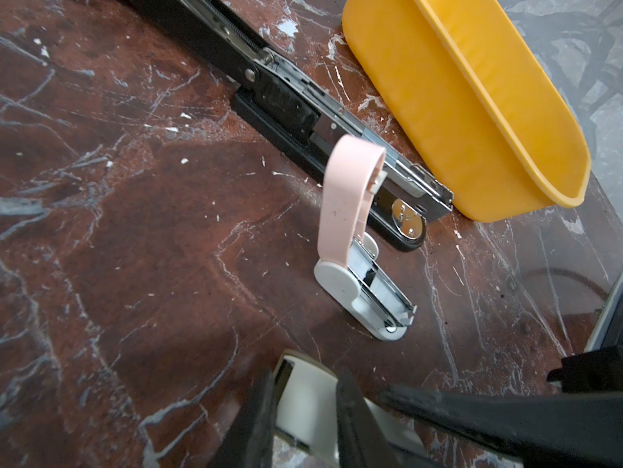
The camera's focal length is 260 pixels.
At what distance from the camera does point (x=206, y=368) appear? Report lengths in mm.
about 109 millimetres
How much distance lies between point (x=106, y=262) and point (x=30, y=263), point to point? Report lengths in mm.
about 22 millimetres
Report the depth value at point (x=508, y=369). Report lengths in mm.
about 202 millimetres
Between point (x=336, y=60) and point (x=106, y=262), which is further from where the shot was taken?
point (x=336, y=60)
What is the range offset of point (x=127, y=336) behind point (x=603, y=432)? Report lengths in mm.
about 23 millimetres
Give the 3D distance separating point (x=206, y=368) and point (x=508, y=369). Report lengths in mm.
about 217 millimetres
